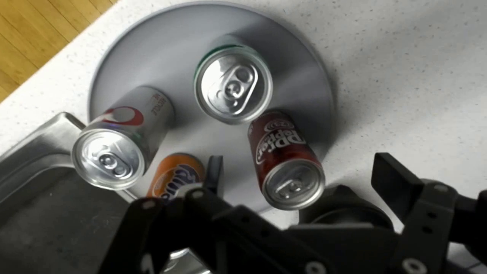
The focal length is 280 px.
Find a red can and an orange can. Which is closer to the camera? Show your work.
Red can: pixel (279, 148), depth ≈ 23.6 cm
Orange can: pixel (176, 171), depth ≈ 29.5 cm
Compare the depths: 23.6 < 29.5
Closer to the camera: red can
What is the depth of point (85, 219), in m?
0.538
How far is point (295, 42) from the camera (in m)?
0.270
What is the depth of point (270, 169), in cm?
22.6
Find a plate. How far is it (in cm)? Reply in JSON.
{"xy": [152, 50], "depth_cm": 27.2}
